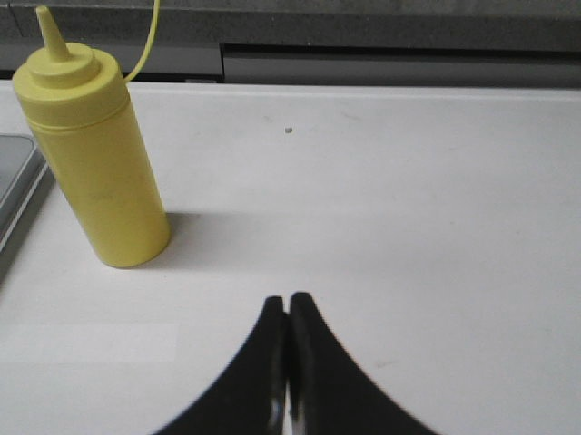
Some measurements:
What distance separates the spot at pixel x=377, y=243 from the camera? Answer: 0.391 meters
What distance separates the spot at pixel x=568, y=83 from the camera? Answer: 0.565 meters
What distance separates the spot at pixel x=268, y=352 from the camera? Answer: 0.084 meters
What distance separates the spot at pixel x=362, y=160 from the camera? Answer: 0.465 meters
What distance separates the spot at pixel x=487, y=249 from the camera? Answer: 0.389 meters
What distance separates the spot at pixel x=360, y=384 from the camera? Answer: 0.074 meters
